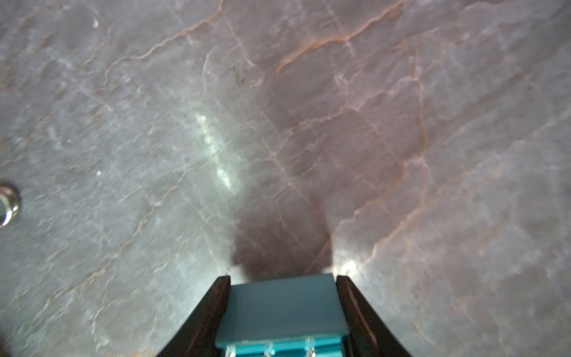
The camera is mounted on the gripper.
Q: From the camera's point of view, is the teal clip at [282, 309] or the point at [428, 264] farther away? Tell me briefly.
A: The point at [428, 264] is the more distant one.
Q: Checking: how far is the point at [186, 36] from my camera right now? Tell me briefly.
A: Roughly 3.5 in.
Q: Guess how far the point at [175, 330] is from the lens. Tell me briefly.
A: 4.5 in or so.
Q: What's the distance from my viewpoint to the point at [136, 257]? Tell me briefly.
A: The camera is 4.1 in from the point at [136, 257].
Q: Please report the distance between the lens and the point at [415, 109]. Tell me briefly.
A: Roughly 3.7 in.
